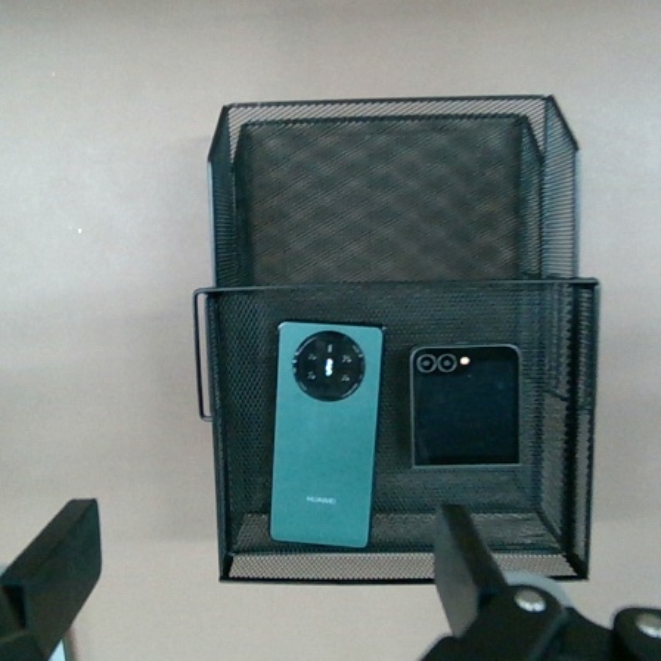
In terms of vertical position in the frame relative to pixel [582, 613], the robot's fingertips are further up.
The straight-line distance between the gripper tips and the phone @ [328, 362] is 219 millimeters.
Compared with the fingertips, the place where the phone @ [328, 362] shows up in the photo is higher.
